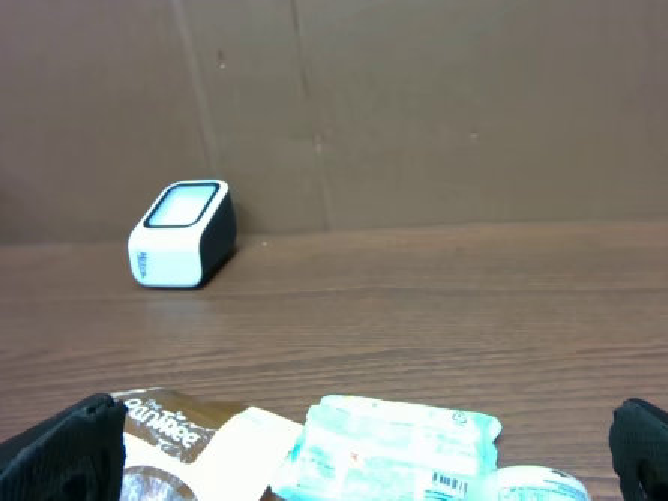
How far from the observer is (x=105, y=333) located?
500 mm

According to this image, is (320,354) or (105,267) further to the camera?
(105,267)

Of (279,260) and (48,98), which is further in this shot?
(48,98)

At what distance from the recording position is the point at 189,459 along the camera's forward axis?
0.293 meters

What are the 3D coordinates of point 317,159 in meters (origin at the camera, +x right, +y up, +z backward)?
(-0.019, 0.114, -0.617)

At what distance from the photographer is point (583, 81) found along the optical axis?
50.6 cm

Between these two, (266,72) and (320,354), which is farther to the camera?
(266,72)

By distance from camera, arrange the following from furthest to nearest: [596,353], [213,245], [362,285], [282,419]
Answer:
[213,245], [362,285], [596,353], [282,419]

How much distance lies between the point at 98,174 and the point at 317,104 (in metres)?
0.335

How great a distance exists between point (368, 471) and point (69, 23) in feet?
2.063

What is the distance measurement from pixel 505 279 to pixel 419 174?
18.3 centimetres

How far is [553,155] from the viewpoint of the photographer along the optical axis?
54.6 cm

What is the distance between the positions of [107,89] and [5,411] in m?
0.407

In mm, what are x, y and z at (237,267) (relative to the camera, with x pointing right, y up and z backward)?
(-112, -20, -593)

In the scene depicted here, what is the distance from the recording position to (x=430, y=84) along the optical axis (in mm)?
547

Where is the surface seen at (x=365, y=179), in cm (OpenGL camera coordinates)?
(4.1, 9.0, -61.4)

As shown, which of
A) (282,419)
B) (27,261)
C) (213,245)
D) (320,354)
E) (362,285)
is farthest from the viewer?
(27,261)

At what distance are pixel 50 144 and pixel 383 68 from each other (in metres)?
0.473

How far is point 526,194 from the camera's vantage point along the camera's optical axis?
572mm

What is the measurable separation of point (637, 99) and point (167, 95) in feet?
1.823

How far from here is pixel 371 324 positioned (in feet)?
1.453

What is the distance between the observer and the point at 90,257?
0.691 m

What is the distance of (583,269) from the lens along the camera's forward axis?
470mm
